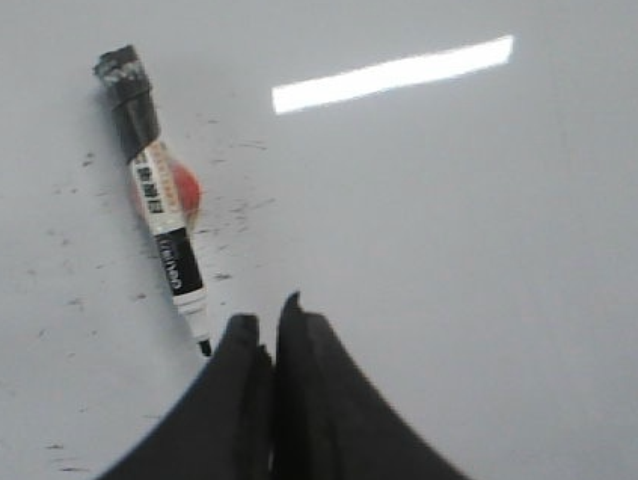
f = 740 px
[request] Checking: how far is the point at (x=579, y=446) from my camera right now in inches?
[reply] approx. 14.7 inches
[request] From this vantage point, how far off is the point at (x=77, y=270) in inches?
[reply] approx. 13.3 inches
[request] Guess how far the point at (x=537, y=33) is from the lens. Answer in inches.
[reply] approx. 13.7 inches
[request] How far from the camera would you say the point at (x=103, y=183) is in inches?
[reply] approx. 13.2 inches
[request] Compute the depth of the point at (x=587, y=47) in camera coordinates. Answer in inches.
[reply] approx. 13.8 inches
